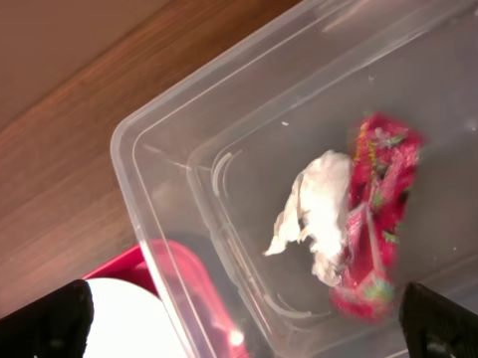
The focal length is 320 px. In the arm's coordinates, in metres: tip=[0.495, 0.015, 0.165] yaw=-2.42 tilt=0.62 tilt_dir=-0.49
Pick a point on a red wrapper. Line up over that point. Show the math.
Red wrapper: pixel (389, 143)
Where the gripper would land: (298, 253)
Gap right in the image ≈ 0.069 m
Gap up in the image ≈ 0.079 m
Image right, in the arm's axes = (cos(yaw), sin(yaw)) = (cos(-2.42), sin(-2.42)) = (-0.751, -0.661)
Image up, in the arm's axes = (-sin(yaw), cos(yaw)) = (0.661, -0.751)
Move = gap right × image right + gap up × image up = 0.069 × (-0.751, -0.661) + 0.079 × (0.661, -0.751) = (0.000, -0.105) m
New position = tip + move = (0.495, 0.015) + (0.000, -0.105) = (0.495, -0.090) m
Length of the move = √(0.000² + (-0.105)²) = 0.105 m
Lined up already (within 0.02 m)? 0.105 ≥ 0.02, so no
